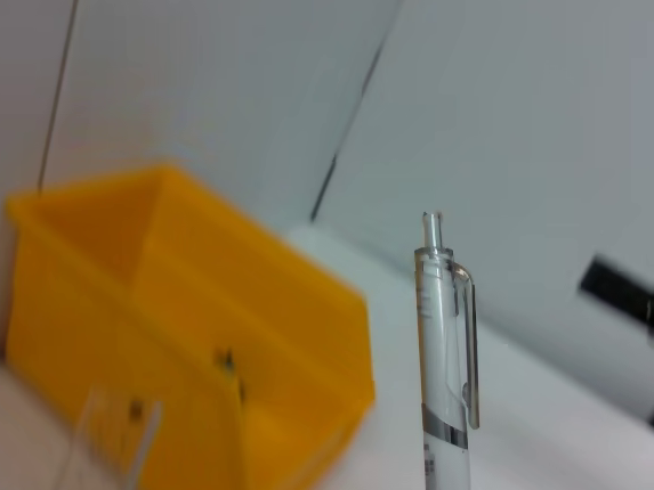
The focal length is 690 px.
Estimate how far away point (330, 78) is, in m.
0.669
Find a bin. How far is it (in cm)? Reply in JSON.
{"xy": [153, 291], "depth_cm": 53.3}
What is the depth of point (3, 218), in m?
0.414
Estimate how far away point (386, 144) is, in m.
0.747
